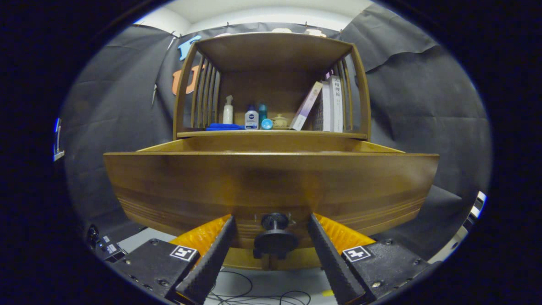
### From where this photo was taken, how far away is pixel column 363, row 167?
Approx. 12.6 centimeters.

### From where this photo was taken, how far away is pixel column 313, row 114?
Approx. 67.2 centimeters.

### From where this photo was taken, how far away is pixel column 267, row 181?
Approx. 12.8 centimeters.

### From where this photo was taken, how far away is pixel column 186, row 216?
Approx. 13.8 centimeters.

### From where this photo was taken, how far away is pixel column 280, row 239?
Approx. 10.4 centimeters.

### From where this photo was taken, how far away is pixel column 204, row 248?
Approx. 7.3 centimeters.

